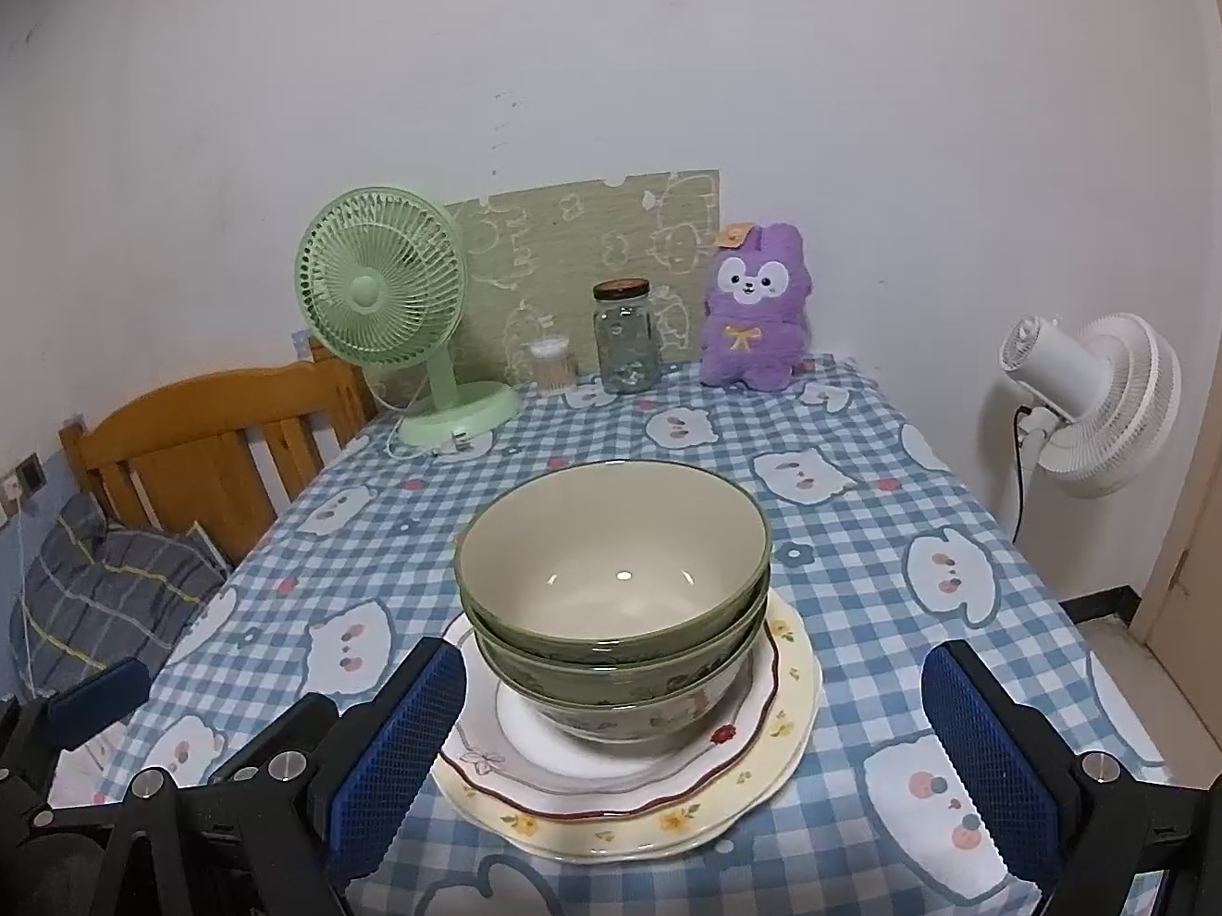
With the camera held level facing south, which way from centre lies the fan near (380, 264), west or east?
east

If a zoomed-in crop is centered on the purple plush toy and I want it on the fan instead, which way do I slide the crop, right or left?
left

